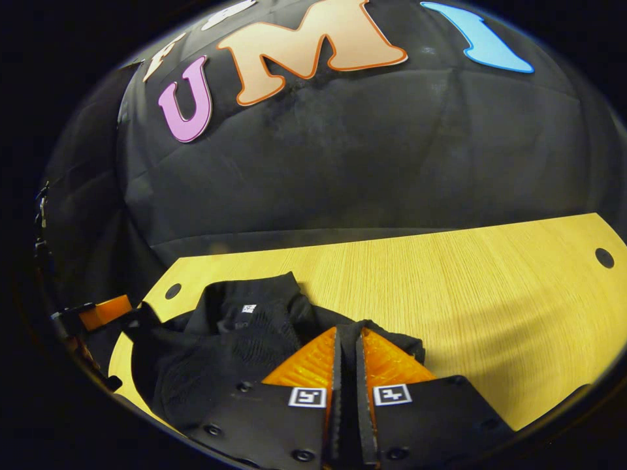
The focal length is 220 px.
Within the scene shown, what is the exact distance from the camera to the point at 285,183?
0.462 m

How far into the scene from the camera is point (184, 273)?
444 mm

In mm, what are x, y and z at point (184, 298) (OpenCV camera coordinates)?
(-259, 130, 349)

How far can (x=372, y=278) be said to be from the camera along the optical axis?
0.836 feet

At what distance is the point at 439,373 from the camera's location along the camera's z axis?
4.72 inches

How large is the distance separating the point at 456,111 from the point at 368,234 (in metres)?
0.333

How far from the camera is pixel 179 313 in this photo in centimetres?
30.9

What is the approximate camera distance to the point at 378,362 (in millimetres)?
86

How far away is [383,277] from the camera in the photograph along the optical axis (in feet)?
0.824

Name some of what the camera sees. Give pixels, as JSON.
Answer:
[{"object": "garment", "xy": [229, 346]}]

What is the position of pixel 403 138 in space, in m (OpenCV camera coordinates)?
(0.150, -0.199, 0.320)

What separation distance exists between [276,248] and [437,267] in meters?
0.421

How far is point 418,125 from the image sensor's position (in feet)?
0.969

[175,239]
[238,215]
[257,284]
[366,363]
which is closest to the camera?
[366,363]

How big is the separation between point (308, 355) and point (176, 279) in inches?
18.65

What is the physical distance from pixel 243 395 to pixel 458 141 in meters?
0.435

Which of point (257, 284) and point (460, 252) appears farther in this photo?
point (257, 284)

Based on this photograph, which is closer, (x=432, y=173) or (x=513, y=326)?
(x=513, y=326)
